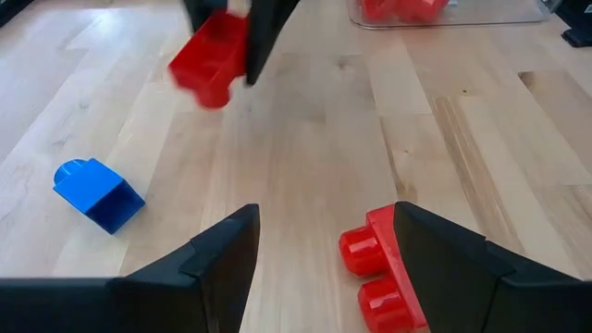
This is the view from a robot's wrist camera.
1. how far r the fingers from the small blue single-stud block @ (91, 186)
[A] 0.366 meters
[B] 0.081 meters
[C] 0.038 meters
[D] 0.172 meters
[D] 0.172 meters
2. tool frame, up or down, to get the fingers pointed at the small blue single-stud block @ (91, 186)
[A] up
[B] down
[B] down
